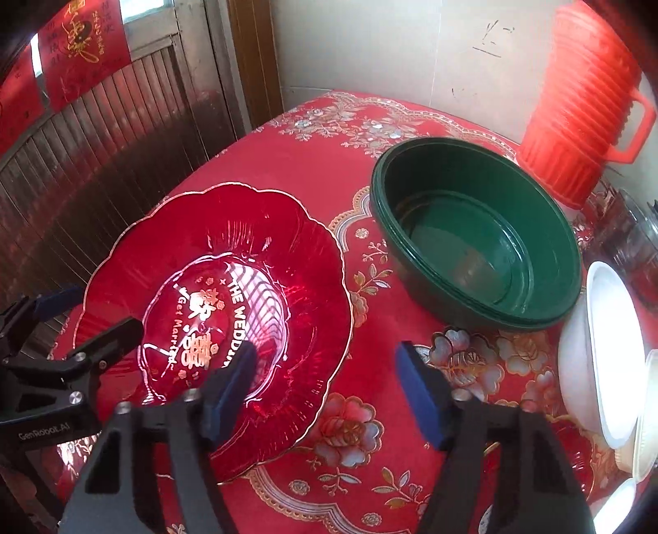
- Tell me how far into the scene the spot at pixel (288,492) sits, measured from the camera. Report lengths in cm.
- 10.8 cm
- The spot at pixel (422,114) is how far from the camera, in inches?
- 13.9 in
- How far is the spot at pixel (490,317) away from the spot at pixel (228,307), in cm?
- 16.5 cm
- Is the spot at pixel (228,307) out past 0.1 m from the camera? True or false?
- true
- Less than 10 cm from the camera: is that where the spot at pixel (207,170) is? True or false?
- false
